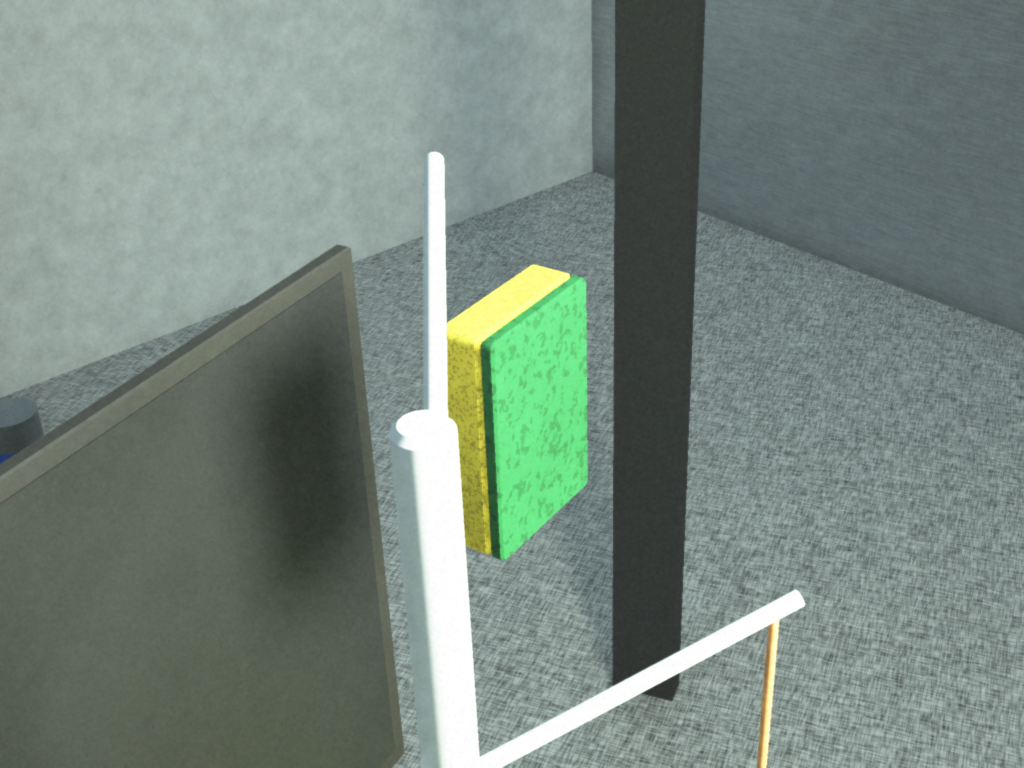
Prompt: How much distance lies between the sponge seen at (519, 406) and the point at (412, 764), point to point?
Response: 1.74 m.

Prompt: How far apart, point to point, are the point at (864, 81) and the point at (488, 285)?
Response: 1.07 m.

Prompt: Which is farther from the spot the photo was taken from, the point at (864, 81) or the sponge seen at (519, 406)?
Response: The point at (864, 81).

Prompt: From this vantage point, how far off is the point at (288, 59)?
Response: 3.32 m.

